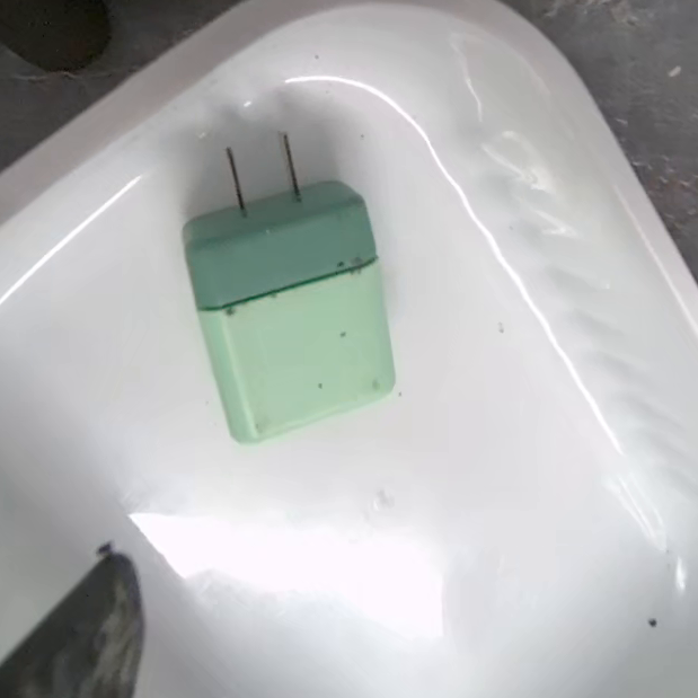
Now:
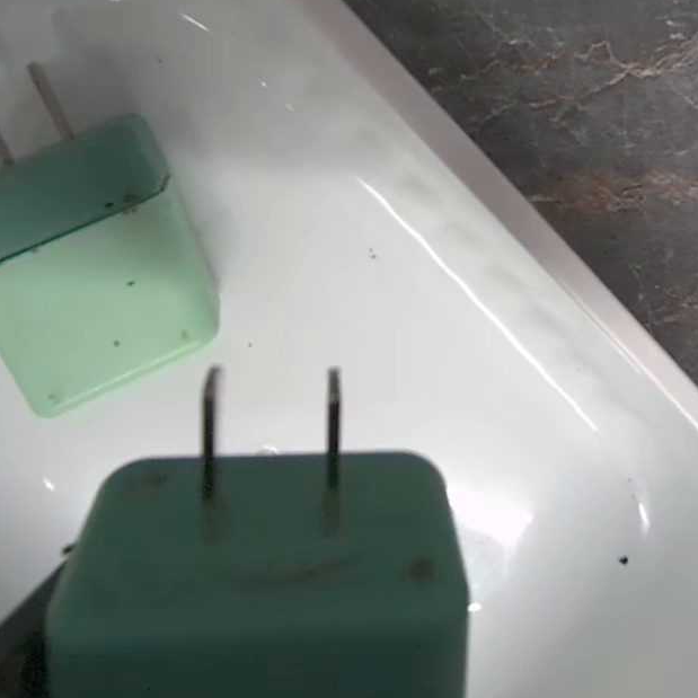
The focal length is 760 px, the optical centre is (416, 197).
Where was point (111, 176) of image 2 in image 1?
[344, 240]
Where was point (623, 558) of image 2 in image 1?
[651, 621]
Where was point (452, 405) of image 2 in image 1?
[541, 470]
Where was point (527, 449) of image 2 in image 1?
[594, 515]
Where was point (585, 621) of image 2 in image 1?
[615, 675]
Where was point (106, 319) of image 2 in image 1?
[318, 363]
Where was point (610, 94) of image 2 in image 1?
out of view
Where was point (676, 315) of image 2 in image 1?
out of view
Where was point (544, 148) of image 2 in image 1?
hidden
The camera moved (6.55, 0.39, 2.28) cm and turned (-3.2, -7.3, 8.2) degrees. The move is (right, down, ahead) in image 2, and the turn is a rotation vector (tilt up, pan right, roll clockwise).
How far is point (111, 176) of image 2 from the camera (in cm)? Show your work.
Same point in image 1: (344, 240)
Lens distortion: small
Corrected for the turn = (344, 240) rotated by (3.2, 7.3, -8.2) degrees = (445, 200)
Parallax in x = 445 − 111 = 334 px
Pixels from centre = 445 − 416 = 29 px
Depth = (focal length × move right − pixels from centre × move ahead) / parallax = (760 × 6.55 − 29 × 2.28) / 334 = (4978 − 66.12) / 334 = 4911.88 / 334 = 14.7 cm
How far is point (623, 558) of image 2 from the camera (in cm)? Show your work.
Same point in image 1: (651, 621)
Lens distortion: small, but non-square pixels can throw off triangulation
Depth by eye ≈ 21.8 cm
